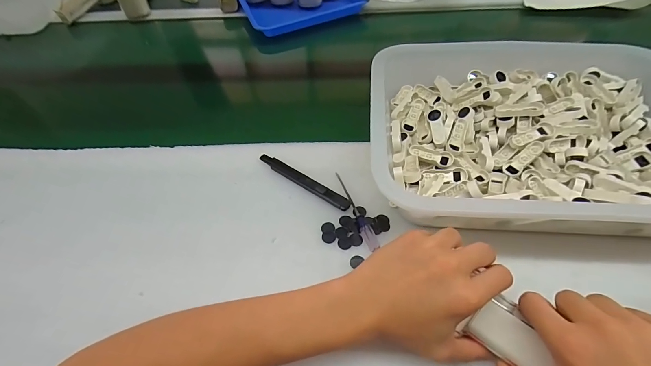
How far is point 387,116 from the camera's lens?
1.329 feet

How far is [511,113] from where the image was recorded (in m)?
0.38

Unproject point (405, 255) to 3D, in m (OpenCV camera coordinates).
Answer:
(0.060, 0.055, 0.239)

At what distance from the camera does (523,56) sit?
47.9 centimetres

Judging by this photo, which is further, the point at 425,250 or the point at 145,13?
the point at 145,13

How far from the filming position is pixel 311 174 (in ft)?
1.29

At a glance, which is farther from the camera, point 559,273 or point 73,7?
point 73,7

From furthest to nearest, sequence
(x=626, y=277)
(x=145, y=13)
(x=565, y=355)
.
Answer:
(x=145, y=13) > (x=626, y=277) > (x=565, y=355)

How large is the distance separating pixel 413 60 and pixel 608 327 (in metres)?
0.43

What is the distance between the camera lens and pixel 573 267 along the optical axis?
12.44 inches

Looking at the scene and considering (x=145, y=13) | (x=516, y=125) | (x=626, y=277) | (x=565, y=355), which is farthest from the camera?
(x=145, y=13)

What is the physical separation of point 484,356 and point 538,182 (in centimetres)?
18.1

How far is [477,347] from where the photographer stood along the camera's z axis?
0.25 m

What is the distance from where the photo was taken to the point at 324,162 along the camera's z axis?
41.3 cm

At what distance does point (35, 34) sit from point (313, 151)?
80.3 cm

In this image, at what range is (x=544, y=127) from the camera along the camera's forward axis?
1.190 ft

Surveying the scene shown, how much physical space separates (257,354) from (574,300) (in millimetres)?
231

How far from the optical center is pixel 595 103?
385 millimetres

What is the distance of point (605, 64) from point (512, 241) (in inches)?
11.18

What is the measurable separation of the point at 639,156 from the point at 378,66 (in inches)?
11.79

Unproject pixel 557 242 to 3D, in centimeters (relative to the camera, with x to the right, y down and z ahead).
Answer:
(24.3, 6.2, 33.3)

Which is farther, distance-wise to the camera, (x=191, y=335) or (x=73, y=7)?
(x=73, y=7)

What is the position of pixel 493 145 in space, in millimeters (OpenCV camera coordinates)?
(194, -43, 367)
